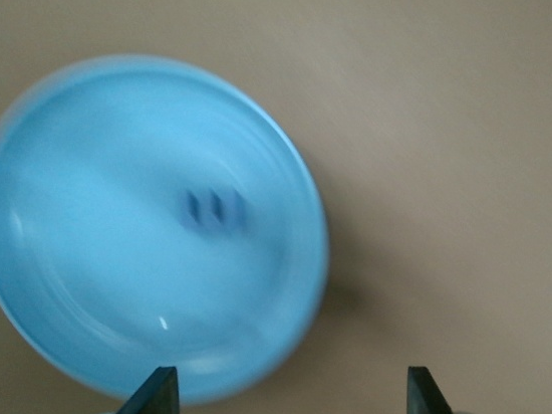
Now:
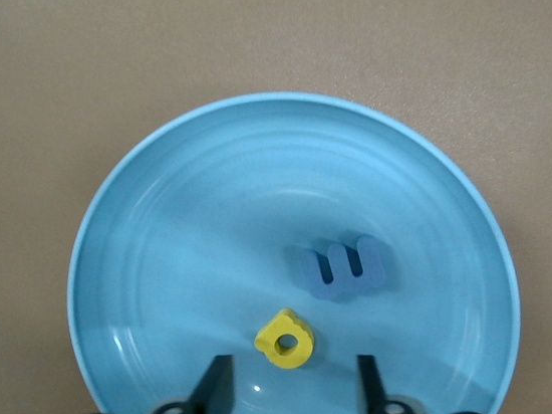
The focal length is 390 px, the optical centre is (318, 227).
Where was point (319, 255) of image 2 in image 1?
[191, 196]
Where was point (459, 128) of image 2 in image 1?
[316, 125]
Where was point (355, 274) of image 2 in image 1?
[216, 217]
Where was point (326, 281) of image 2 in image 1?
[193, 217]
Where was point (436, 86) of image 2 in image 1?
[305, 90]
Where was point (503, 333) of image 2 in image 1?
[310, 280]
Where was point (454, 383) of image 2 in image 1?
[272, 313]
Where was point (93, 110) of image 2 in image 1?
[31, 36]
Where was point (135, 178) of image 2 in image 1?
[54, 101]
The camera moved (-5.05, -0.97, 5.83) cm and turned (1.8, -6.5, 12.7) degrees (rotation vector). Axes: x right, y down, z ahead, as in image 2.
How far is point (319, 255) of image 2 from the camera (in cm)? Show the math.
Same point in image 1: (191, 196)
Lens distortion: small
Without the rotation = (191, 196) rotated by (-1.8, 6.5, -12.7) degrees = (236, 232)
Shift in x = 236 - 319 = -83 px
Pixels from centre = 236 - 318 = -82 px
Depth = (focal length * move right - pixels from centre * move ahead) / shift = (390 * (-5.05) - (-82) * 5.83) / (-83) = (-1969.5 - (-478.06)) / (-83) = -1491.44 / (-83) = 18.0 cm
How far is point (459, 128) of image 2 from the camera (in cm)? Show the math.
Same point in image 1: (316, 125)
Lens distortion: small
Without the rotation = (316, 125) rotated by (-1.8, 6.5, -12.7) degrees = (339, 136)
Shift in x = 339 - 459 = -120 px
Pixels from centre = 339 - 318 = 21 px
Depth = (focal length * move right - pixels from centre * move ahead) / shift = (390 * (-5.05) - 21 * 5.83) / (-120) = (-1969.5 - 122.43) / (-120) = -2091.93 / (-120) = 17.4 cm
